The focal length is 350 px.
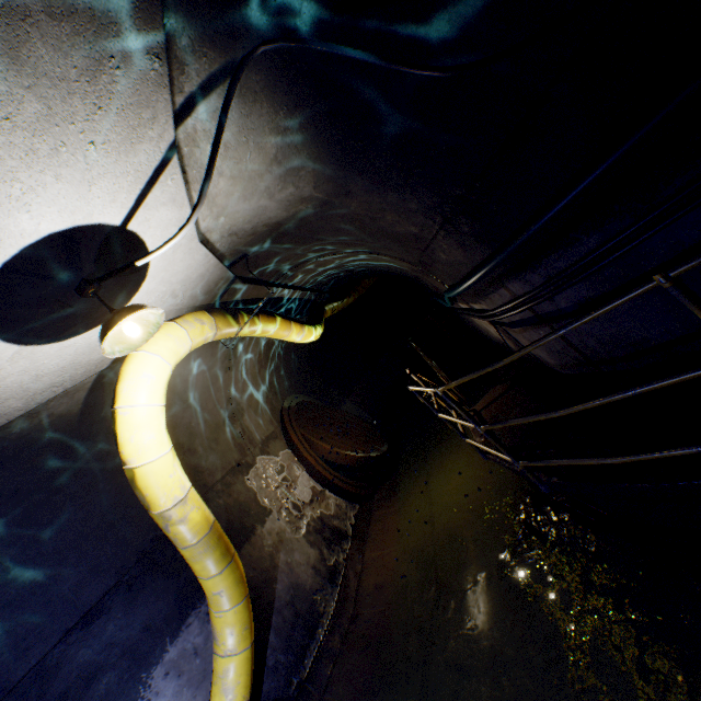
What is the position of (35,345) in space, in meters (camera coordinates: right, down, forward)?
(-2.31, -0.04, 2.57)

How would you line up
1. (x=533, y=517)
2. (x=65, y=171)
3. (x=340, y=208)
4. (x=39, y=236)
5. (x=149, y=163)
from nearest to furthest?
1. (x=65, y=171)
2. (x=39, y=236)
3. (x=149, y=163)
4. (x=340, y=208)
5. (x=533, y=517)

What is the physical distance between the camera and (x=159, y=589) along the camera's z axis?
417 cm

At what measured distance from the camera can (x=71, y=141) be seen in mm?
1767

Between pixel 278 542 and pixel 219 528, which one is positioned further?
pixel 278 542

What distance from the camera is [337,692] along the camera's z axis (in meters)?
4.20

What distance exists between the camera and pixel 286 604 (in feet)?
15.8

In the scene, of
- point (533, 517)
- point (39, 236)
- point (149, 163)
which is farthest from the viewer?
point (533, 517)

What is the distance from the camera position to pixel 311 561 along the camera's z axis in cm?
554

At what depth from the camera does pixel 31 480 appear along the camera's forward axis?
3.47 meters

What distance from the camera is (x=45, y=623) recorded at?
3607 millimetres

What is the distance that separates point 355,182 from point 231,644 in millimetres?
4817

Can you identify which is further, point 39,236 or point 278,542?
point 278,542

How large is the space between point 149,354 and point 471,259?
336cm

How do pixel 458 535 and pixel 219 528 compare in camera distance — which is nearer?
pixel 219 528

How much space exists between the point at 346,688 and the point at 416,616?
3.76 feet

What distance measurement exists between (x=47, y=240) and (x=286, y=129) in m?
1.76

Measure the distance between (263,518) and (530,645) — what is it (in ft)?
12.4

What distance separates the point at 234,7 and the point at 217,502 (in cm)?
533

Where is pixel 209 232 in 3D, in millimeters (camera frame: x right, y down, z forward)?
(-1365, -1142, 3398)

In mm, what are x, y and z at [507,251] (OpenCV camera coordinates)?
(1400, -883, 3123)

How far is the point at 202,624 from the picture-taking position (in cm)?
420

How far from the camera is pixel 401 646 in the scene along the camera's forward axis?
430 cm
